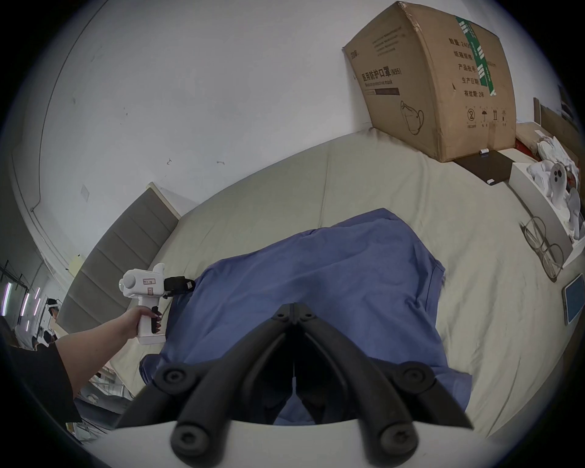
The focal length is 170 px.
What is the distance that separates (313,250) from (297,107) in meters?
0.831

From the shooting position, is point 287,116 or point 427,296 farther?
point 287,116

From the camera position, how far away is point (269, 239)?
0.440 metres

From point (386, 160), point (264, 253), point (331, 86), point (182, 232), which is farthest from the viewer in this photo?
point (182, 232)

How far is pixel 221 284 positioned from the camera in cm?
38.6

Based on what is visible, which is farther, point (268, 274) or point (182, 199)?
point (182, 199)

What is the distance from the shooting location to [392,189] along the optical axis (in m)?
0.372

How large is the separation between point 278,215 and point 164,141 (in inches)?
40.37

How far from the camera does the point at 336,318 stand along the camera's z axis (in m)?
0.227

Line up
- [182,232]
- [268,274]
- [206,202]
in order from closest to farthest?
[268,274], [182,232], [206,202]

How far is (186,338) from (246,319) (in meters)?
0.181

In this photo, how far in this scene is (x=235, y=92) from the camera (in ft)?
2.255

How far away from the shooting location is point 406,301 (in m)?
0.198

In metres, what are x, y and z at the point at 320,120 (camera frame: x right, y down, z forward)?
(0.155, -0.624, 0.812)

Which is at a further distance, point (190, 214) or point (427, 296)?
point (190, 214)

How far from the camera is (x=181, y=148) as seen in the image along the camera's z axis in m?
0.878

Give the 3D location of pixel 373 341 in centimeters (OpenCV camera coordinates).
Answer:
(10.7, 14.0, 18.3)

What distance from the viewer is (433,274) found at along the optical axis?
0.199 metres

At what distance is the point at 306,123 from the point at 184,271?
920 millimetres

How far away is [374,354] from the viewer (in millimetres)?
170

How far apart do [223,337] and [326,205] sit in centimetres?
38.4

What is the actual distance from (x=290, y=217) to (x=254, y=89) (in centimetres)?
77.6

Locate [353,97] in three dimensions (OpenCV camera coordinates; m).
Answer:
(0.333, -0.744, 0.706)
